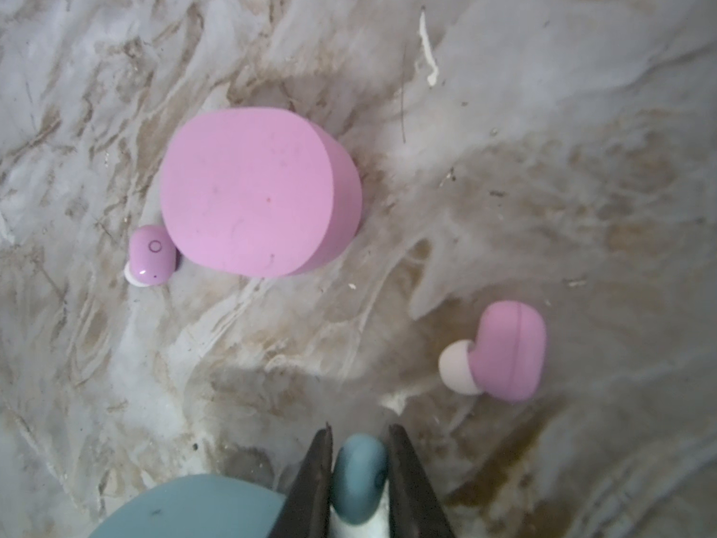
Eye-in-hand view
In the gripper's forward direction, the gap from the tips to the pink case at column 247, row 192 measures seventeen millimetres.
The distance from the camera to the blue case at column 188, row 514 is ninety millimetres.
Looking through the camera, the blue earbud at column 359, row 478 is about eighty-three millimetres away.
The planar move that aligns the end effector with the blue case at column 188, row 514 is forty-eight millimetres left and thirteen millimetres down.
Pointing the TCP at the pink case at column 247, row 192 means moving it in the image up.
